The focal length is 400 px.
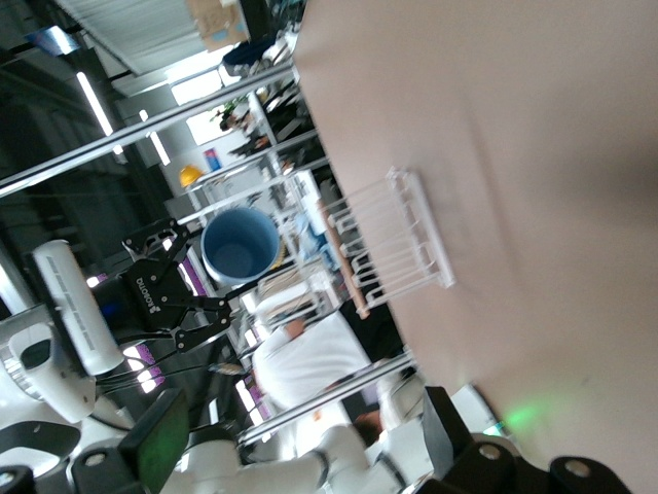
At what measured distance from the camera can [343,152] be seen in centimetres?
118.9

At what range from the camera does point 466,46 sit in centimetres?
41.9

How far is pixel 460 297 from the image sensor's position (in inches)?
30.63

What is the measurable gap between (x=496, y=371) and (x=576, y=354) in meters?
0.31

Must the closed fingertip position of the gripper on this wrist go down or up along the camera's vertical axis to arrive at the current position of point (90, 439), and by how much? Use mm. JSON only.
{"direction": "down", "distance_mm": 177}

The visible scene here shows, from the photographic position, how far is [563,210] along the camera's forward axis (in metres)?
0.39

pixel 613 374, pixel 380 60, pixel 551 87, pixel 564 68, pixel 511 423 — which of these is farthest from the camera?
pixel 511 423

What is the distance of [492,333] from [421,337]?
0.63m

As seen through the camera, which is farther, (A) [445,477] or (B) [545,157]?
(B) [545,157]

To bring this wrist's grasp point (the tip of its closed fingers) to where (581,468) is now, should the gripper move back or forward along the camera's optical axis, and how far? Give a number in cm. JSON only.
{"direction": "back", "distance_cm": 7.0}

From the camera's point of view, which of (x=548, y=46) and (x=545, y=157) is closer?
(x=548, y=46)

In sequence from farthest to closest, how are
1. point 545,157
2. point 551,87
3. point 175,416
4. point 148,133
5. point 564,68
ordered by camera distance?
point 148,133, point 545,157, point 551,87, point 564,68, point 175,416

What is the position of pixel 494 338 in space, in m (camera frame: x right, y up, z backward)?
(0.286, -0.157, -0.697)

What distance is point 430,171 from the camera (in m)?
0.65

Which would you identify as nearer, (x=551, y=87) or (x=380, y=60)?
(x=551, y=87)

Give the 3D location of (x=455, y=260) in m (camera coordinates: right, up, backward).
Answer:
(0.222, -0.022, -0.711)

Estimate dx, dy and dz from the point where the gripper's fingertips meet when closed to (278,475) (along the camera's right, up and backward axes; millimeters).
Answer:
(-82, -334, -521)

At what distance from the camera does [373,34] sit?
2.053ft

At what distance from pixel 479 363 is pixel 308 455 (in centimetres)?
39.7

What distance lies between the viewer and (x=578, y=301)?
42.2 centimetres

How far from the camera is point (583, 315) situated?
42.5 cm

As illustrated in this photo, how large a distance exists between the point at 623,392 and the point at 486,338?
1.034ft

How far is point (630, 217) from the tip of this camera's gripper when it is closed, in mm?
301

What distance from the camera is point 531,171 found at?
406 millimetres

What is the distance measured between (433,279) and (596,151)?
55.1 centimetres

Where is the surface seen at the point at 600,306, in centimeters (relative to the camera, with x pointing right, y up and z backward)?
(26.8, -5.7, -39.2)

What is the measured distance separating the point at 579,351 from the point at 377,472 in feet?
1.79
